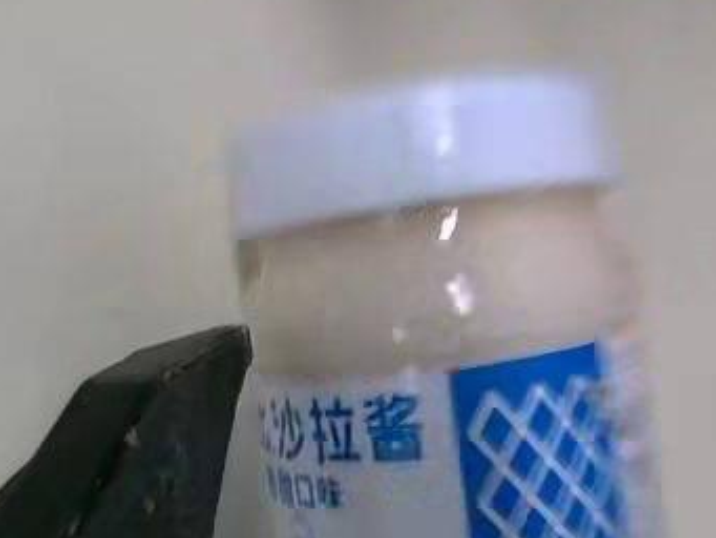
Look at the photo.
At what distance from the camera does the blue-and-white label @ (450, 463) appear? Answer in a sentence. The scene depth at the blue-and-white label @ (450, 463) is 9.4 cm.
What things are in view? A lidded jar and a dark gripper finger.
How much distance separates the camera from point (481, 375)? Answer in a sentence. Point (481, 375) appears at a camera distance of 9.4 cm.
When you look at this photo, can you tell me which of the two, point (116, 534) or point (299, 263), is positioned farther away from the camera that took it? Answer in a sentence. Between point (116, 534) and point (299, 263), the more distant from the lens is point (299, 263).
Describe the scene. A jar of pale, creamy sauce with a whitish lid fills much of the view, slightly blurred. Its label is blue and white with Chinese characters and a criss-cross pattern. A dark gripper finger reaches in from the lower left, against a plain, pale background.
